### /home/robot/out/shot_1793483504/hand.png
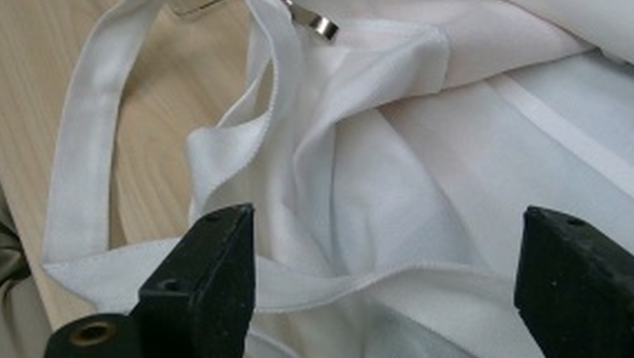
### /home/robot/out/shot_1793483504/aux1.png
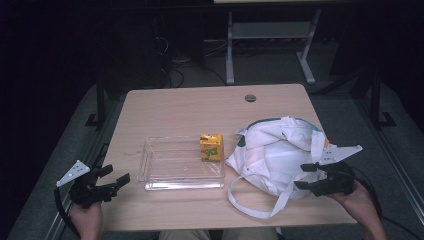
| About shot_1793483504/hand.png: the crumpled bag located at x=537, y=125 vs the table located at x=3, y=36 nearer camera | crumpled bag |
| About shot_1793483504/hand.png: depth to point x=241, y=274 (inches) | 3.6 |
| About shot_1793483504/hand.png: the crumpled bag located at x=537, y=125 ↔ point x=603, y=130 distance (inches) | 1.1 |
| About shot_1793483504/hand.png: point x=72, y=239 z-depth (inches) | 7.8 |
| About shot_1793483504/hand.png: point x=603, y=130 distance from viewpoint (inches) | 8.2 |
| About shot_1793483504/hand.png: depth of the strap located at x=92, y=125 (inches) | 9.3 |
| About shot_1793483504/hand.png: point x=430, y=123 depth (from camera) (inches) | 8.7 |
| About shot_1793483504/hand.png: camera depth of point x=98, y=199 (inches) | 8.5 |
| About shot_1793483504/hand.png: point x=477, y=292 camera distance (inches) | 5.2 |
